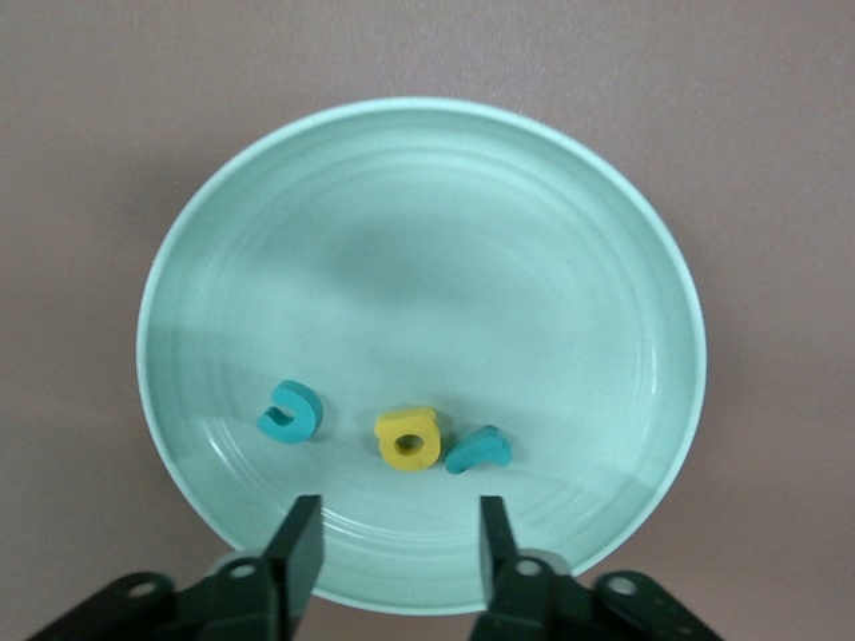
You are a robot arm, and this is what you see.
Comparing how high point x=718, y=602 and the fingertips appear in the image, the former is lower.
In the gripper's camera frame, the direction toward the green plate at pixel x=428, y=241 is up.
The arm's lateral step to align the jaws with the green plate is 0.9 centimetres to the right.
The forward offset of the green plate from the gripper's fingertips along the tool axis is 2.9 centimetres.
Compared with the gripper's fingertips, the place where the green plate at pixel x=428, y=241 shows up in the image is higher.
